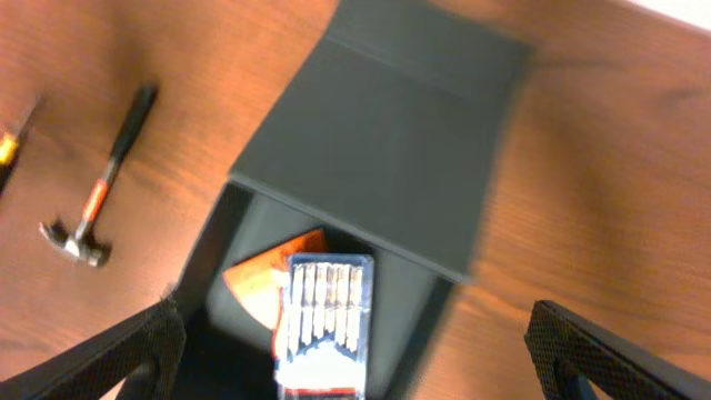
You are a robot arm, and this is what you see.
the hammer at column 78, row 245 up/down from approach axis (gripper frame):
11.0 cm down.
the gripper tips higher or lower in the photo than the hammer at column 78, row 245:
Lower.
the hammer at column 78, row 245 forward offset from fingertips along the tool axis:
21.7 cm.
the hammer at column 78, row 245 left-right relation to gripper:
Left.
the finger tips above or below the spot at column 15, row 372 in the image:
Above.
